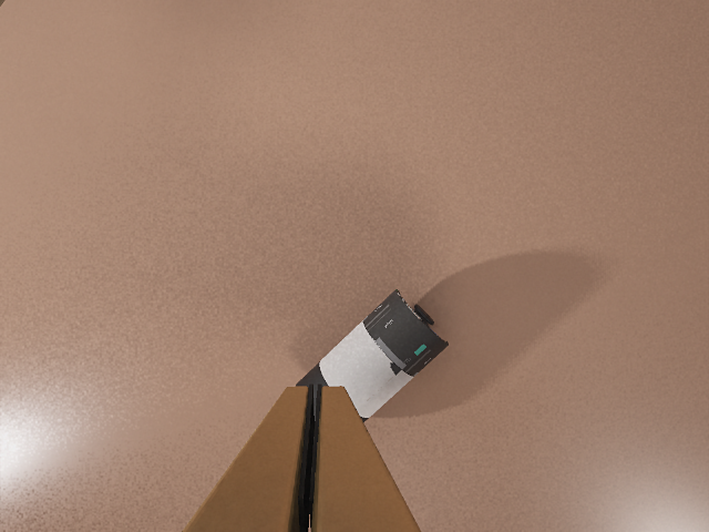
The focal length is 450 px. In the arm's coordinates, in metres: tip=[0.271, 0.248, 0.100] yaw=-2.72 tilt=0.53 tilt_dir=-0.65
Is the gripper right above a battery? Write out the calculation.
Battery: pixel (380, 355)
Where the gripper would land: (354, 381)
Error right in the picture: about 0.009 m
Error up in the picture: about 0.009 m
Picture right, in the arm's axes = (cos(yaw), sin(yaw)) = (cos(-2.72), sin(-2.72)) = (-0.912, -0.409)
Picture up, in the arm's axes = (-sin(yaw), cos(yaw)) = (0.409, -0.912)
Move = error right * picture right + error up * picture up = 0.009 * (-0.912, -0.409) + 0.009 * (0.409, -0.912) = (-0.005, -0.012) m
Target = tip + move = (0.271, 0.248) + (-0.005, -0.012) = (0.266, 0.236) m
Distance to move = sqrt((-0.005)^2 + (-0.012)^2) = 0.013 m
Lined up (within 0.02 m)? 0.013 < 0.02, so yes
